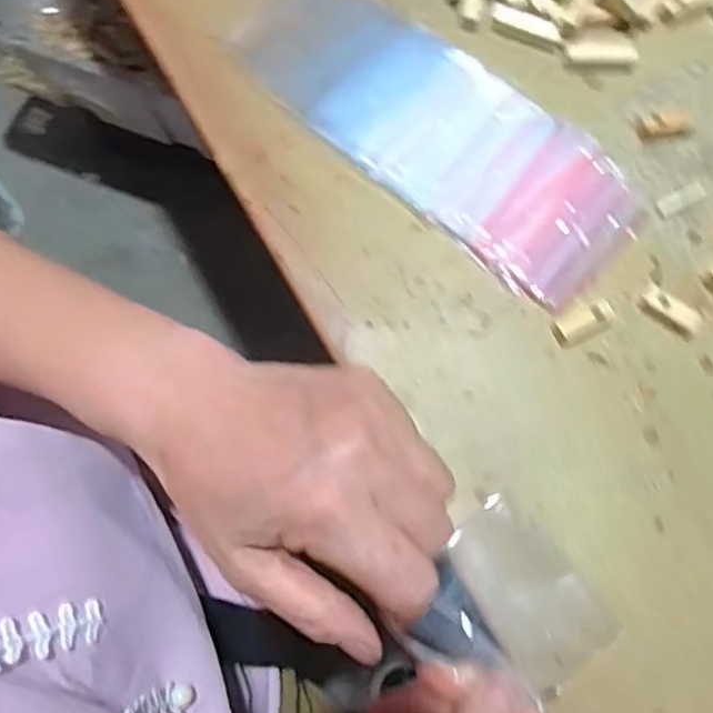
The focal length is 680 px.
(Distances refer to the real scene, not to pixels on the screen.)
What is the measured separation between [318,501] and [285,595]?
44 mm

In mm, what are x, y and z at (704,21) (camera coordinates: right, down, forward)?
(207, -199, 394)

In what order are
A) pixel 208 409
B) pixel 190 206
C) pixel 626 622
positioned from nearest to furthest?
1. pixel 208 409
2. pixel 626 622
3. pixel 190 206

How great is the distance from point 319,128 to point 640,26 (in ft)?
0.655

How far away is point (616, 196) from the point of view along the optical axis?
1.172 feet

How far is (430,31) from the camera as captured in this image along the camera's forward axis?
399mm

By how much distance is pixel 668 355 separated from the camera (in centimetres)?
34.4

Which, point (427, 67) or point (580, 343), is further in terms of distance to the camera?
point (427, 67)

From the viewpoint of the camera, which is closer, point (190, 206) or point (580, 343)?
point (580, 343)

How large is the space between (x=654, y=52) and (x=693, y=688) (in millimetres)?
344

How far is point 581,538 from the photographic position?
1.042 feet

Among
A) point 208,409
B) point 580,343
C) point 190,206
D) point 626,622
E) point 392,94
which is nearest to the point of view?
point 208,409

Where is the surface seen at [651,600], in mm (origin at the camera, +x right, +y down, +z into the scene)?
(138, 113, 307)

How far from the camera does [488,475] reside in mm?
325

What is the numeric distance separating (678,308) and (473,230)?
11.3 centimetres

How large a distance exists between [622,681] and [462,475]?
0.116m

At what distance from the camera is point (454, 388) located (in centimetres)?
33.8

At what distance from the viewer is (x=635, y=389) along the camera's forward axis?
336 mm

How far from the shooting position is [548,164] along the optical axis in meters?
0.359

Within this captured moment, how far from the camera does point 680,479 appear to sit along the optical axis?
1.075 feet

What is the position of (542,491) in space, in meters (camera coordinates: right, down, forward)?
(0.091, 0.066, 0.325)

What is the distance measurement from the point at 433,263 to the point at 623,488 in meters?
0.149

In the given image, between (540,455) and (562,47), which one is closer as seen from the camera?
(540,455)
